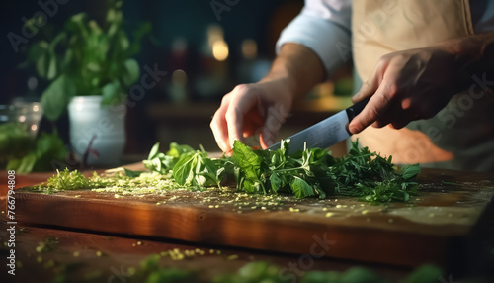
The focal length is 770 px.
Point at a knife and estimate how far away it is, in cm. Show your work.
Pixel: (325, 131)
Opposite edges: (268, 149), (370, 98)
Span in pixels = √((370 − 268)² + (149 − 98)²) = 114 px
Physical span ≈ 16.2 cm
Distance from the camera = focal length × physical span ÷ span in pixels = 770 × 16.2 ÷ 114 = 109.4 cm
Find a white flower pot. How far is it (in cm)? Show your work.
Pixel: (97, 130)
Opposite edges: (81, 96), (114, 164)
Span in pixels = √((114 − 81)² + (164 − 96)²) = 76 px
Physical span ≈ 13.0 cm
Distance from the camera = focal length × physical span ÷ span in pixels = 770 × 13.0 ÷ 76 = 131.7 cm
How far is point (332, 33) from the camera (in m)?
1.416
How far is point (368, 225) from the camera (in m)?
0.817
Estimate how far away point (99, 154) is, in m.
1.311
